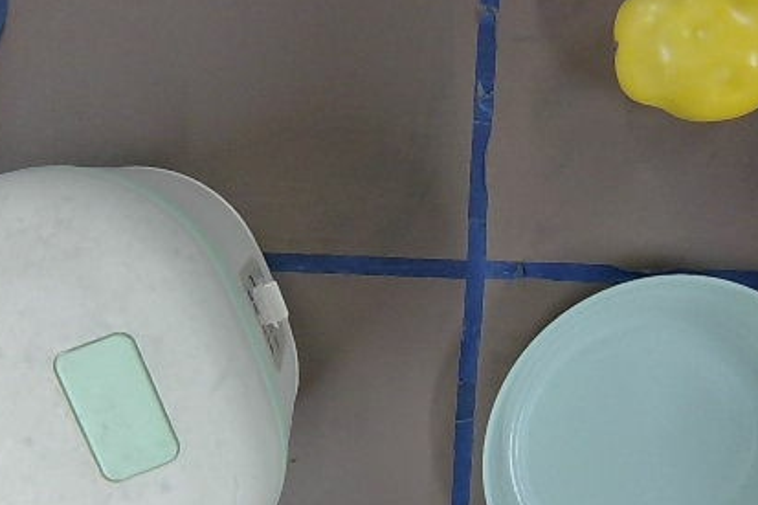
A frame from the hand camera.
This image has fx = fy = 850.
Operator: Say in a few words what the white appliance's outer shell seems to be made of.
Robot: Smooth, glossy plastic
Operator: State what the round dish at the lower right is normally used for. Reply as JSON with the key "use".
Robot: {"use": "holding or serving food"}
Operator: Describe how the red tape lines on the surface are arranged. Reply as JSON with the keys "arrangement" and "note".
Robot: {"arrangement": "one line crosses another, forming a cross", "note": "the tape is blue, not red"}
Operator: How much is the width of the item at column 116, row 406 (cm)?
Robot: 2.6
